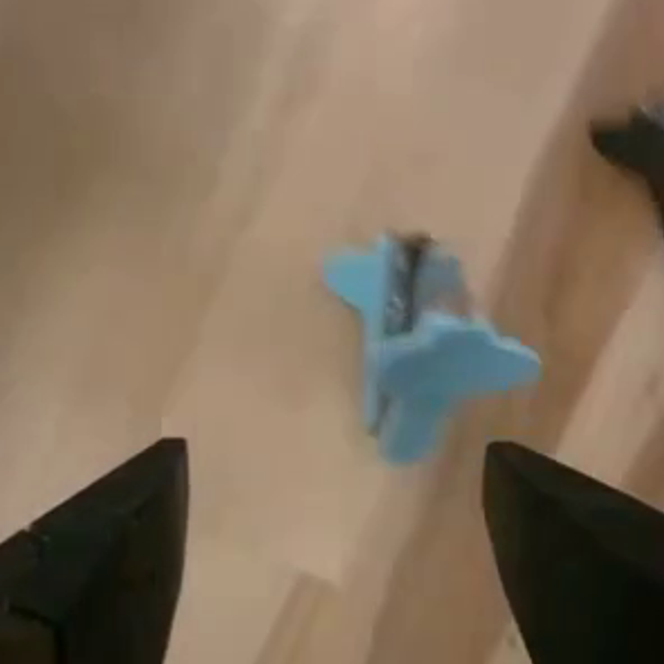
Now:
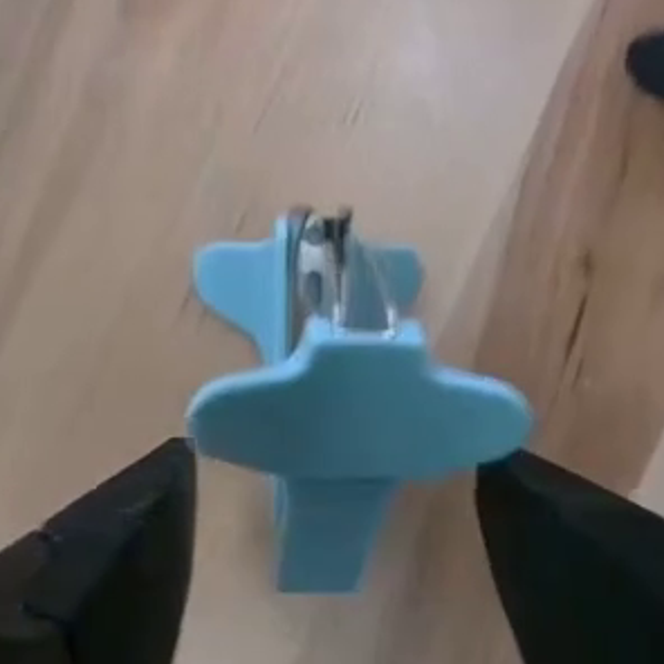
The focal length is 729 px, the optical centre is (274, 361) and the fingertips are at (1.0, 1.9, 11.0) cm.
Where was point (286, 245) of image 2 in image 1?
[384, 256]
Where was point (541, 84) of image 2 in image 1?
[537, 145]
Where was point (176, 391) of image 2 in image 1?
[310, 344]
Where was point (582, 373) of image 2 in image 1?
[552, 329]
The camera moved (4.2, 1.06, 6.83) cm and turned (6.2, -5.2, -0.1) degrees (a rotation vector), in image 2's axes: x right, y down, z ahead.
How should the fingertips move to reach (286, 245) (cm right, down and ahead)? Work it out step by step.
Match in image 1: (384, 256)
Lens distortion: small
Corrected for the turn = (384, 256) rotated by (-6.2, 5.2, 0.1) degrees = (452, 335)
Parallax in x = 452 - 286 = 166 px
Pixels from centre = 452 - 274 = 178 px
Depth = (focal length * move right - pixels from centre * move ahead) / parallax = (729 * 4.2 - 178 * 6.83) / 166 = (3061.8 - 1215.74) / 166 = 1846.06 / 166 = 11.1 cm
Right of the camera = (x - centre x) * depth / focal length = (286 - 274) * 11.1 / 729 = 0.2 cm
Down from the camera = (y - centre y) * depth / focal length = (245 - 361) * 11.1 / 729 = -1.8 cm
From the fingertips = (right, down, depth) - fingertips = (0.2, -1.8, 11.1) - (1.0, 1.9, 11.0) = (-0.8, -3.7, 0.1) cm
Between the fingers? no
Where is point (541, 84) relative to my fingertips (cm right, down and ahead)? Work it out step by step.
Match in image 1: (537, 145)
Lens distortion: small
Corrected for the turn = (537, 145) rotated by (-6.2, 5.2, 0.1) degrees = (607, 223)
Parallax in y = 223 - 84 = 139 px
Pixels from centre = 223 - 361 = -138 px
Depth = (focal length * move down - pixels from centre * move ahead) / parallax = (729 * 1.06 - (-138) * 6.83) / 139 = (772.74 - (-942.54)) / 139 = 1715.28 / 139 = 12.3 cm
Right of the camera = (x - centre x) * depth / focal length = (541 - 274) * 12.3 / 729 = 4.5 cm
Down from the camera = (y - centre y) * depth / focal length = (84 - 361) * 12.3 / 729 = -4.7 cm
From the fingertips = (right, down, depth) - fingertips = (4.5, -4.7, 12.3) - (1.0, 1.9, 11.0) = (3.5, -6.6, 1.3) cm
Between the fingers? no
